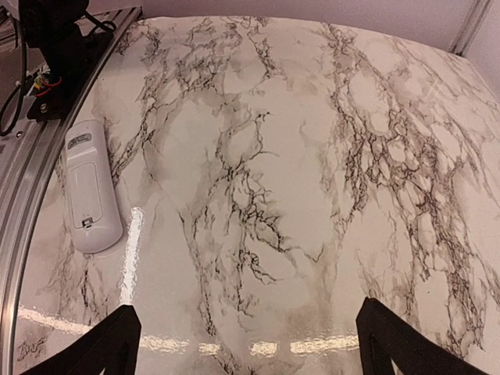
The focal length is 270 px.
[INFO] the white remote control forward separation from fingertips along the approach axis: 0.107 metres
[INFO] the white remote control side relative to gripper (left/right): left
